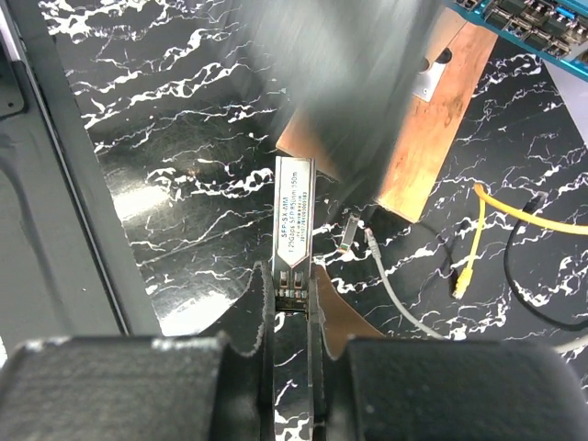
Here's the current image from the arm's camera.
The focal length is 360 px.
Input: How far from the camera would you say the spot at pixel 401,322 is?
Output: ~48.7 centimetres
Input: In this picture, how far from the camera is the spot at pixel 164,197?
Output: ~46.2 centimetres
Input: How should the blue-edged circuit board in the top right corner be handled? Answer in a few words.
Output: Gently, by its edges
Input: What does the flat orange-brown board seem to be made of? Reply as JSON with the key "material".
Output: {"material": "wood"}
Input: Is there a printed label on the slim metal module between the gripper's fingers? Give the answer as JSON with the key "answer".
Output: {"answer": "yes"}
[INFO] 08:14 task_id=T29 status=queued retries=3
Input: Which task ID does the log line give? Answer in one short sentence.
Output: The task ID is T29.
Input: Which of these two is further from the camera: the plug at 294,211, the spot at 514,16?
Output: The spot at 514,16
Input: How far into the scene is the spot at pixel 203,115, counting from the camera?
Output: ~48.7 centimetres
